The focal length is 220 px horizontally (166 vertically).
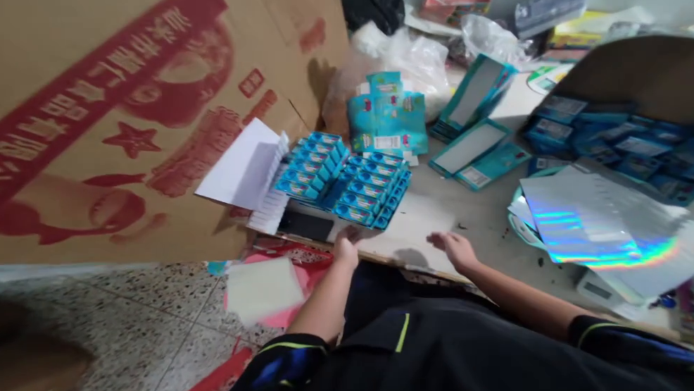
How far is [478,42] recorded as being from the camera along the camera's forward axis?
686 mm

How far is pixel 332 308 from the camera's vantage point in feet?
1.317

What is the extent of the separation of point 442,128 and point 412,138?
0.405 feet

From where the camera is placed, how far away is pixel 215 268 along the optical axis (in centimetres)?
117.7

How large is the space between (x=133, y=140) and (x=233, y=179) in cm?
19.9

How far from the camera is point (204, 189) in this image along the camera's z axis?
1.620ft

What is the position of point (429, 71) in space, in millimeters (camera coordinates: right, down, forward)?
(236, -463, 625)

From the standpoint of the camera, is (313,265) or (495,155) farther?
(313,265)

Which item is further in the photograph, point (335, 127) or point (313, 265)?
point (313, 265)

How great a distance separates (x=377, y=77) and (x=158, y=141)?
0.546 meters

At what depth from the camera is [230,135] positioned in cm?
49.5

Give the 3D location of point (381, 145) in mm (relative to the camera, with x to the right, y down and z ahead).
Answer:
(108, -198, 669)

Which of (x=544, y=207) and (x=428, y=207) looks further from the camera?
(x=428, y=207)

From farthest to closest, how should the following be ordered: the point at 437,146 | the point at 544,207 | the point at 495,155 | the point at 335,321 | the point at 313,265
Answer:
the point at 313,265, the point at 437,146, the point at 495,155, the point at 544,207, the point at 335,321

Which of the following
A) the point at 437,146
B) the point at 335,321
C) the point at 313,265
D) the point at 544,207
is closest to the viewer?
the point at 335,321

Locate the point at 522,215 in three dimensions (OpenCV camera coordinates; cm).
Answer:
(40.2, 6.1, 46.7)

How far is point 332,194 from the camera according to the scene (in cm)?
60.6

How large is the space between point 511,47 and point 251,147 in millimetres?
908

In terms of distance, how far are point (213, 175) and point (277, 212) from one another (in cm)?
19.8

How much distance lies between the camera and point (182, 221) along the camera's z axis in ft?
1.622

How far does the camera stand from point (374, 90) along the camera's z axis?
2.089 feet

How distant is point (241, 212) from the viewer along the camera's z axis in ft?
2.101

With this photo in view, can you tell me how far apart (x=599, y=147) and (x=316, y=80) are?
836 millimetres
